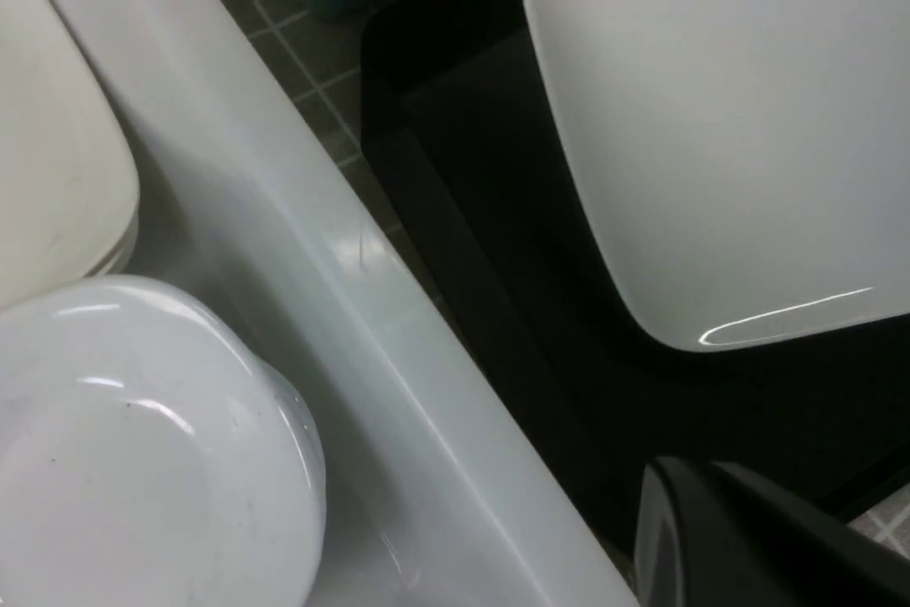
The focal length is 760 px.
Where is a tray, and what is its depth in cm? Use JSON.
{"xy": [513, 254], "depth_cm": 34.2}
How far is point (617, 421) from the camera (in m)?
0.327
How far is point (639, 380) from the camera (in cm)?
33.5
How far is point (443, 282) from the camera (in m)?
0.319
